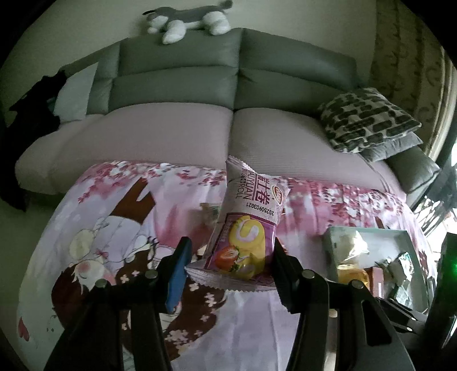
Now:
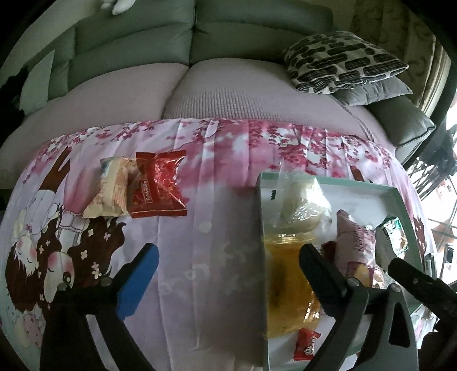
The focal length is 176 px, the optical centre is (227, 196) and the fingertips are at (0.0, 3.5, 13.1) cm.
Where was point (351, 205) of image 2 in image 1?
[376, 246]
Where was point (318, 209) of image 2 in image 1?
[360, 250]
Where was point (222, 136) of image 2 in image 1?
[294, 195]
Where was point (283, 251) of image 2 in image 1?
[347, 274]
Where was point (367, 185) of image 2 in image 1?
[386, 231]
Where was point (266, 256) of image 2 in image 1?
[339, 277]
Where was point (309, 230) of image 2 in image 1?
[356, 263]
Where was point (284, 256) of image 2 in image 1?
[349, 277]
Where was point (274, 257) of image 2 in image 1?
[344, 278]
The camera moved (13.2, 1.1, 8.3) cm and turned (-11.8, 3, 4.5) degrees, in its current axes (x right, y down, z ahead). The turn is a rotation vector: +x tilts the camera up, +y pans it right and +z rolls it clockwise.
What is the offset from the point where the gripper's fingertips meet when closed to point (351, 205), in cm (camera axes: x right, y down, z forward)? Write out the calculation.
Same point in image 1: (376, 246)
Lens distortion: too large to triangulate
Depth by eye ≈ 22.4 cm
Right of the camera ≈ 19.2 cm
Down from the camera ≈ 1.4 cm
Offset = (right, down, depth) - fingertips = (19.2, 1.4, 22.4) - (0.0, 3.5, 13.1) = (19.2, -2.1, 9.3) cm
Between the fingers? no
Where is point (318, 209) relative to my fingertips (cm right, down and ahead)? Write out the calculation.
Same point in image 1: (360, 250)
Lens distortion: too large to triangulate
Depth by eye ≈ 16.6 cm
Right of the camera ≈ 9.5 cm
Down from the camera ≈ 1.4 cm
Offset = (right, down, depth) - fingertips = (9.5, 1.4, 16.6) - (0.0, 3.5, 13.1) = (9.5, -2.1, 3.5) cm
Between the fingers? no
